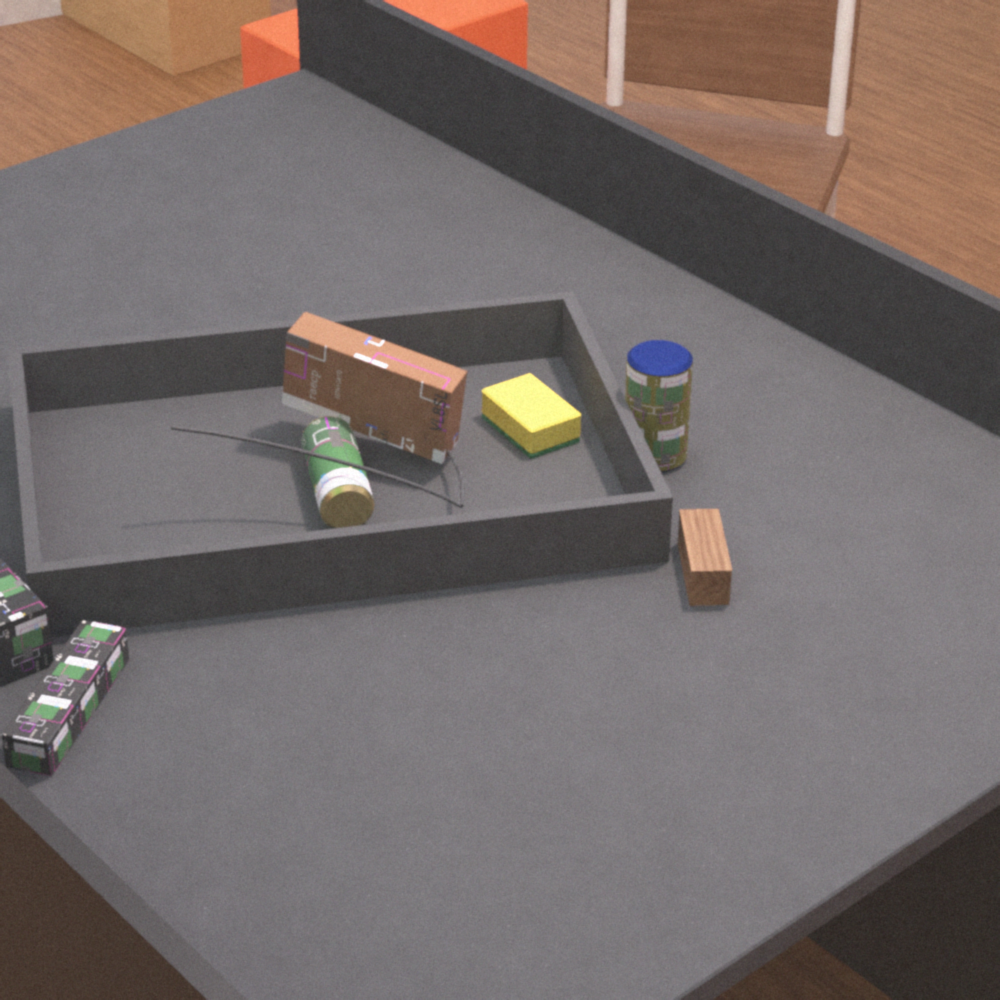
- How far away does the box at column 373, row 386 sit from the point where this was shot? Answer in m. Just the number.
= 2.34
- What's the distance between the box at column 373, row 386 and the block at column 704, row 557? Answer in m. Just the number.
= 0.38
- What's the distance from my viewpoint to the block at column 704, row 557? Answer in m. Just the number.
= 2.20
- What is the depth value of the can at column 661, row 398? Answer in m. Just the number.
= 2.33
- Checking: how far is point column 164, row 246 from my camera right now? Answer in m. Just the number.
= 2.77
